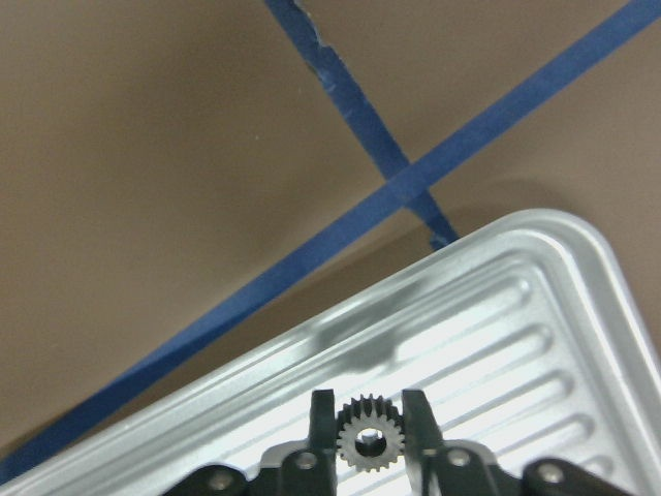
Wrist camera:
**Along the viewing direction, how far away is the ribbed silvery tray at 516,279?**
about 6.7 in

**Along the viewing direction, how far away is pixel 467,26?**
about 6.1 in

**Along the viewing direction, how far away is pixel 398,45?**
about 6.1 in

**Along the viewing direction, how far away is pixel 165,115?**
about 6.3 in

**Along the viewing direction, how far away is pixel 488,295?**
about 6.7 in

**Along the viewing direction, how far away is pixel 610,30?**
about 6.1 in

